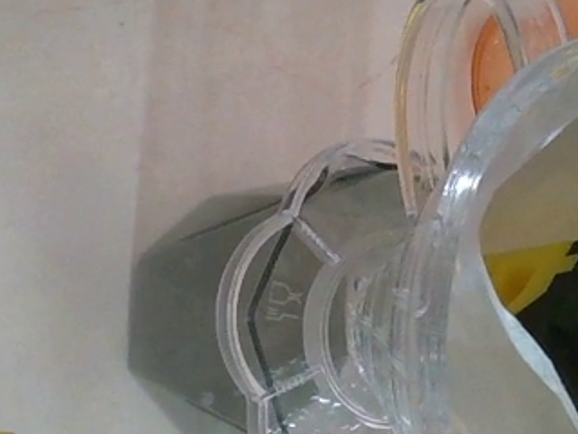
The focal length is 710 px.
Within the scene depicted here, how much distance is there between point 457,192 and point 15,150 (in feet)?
0.584

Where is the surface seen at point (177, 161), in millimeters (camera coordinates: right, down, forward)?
(-41, -20, 261)

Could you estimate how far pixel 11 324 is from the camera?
0.229 m

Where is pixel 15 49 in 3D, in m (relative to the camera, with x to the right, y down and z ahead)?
(-0.092, -0.057, 0.239)

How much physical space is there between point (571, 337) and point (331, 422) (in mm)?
78

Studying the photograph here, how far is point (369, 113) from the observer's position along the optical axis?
0.304 m

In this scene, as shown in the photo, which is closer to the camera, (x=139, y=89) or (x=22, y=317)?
(x=22, y=317)

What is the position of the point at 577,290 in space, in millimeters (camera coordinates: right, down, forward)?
(43, 11, 107)

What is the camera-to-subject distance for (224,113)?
0.894 ft

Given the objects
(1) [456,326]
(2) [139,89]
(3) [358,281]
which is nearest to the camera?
(1) [456,326]

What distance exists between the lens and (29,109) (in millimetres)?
239

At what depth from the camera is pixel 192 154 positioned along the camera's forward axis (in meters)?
0.264

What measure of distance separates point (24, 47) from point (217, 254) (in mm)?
113

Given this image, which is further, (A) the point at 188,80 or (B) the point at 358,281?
(A) the point at 188,80

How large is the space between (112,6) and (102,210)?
0.245ft

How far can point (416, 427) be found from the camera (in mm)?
96

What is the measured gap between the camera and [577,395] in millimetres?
107

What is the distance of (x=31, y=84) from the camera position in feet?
0.787

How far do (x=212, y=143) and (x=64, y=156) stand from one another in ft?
0.181

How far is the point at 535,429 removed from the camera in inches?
3.70

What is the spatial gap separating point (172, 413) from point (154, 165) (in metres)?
0.088

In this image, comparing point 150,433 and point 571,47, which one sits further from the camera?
point 150,433

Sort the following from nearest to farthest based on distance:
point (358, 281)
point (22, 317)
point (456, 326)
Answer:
1. point (456, 326)
2. point (358, 281)
3. point (22, 317)
